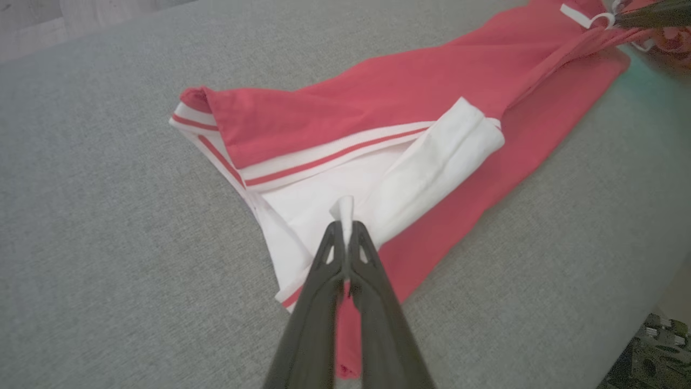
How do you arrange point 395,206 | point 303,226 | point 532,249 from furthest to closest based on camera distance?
point 532,249, point 303,226, point 395,206

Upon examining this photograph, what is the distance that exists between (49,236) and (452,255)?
0.245m

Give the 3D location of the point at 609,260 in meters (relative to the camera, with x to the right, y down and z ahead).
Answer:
(0.203, 0.042, 0.193)

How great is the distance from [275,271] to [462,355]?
120 mm

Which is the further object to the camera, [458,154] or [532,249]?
[532,249]

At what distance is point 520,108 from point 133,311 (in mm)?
306

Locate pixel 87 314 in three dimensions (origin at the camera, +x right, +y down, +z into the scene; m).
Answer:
(-0.137, 0.058, 0.133)

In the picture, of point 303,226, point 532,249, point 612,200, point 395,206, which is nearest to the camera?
point 395,206

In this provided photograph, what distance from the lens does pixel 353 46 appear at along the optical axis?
0.753 ft

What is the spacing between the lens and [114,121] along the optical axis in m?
0.180

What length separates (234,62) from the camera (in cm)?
21.1

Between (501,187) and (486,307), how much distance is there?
82 millimetres

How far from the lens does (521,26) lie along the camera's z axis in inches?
9.25

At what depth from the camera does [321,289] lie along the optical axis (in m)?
0.072

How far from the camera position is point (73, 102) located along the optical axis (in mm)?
186

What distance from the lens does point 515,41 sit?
0.743 feet

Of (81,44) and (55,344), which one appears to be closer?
(55,344)

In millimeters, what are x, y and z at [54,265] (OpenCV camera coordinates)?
(-164, 33, 140)

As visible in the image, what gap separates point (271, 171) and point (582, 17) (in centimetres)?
35.2

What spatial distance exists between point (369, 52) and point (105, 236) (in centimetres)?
23.4

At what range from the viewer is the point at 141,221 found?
15.3 cm

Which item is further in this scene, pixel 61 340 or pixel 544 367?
pixel 544 367

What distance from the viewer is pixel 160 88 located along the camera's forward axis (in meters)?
0.195
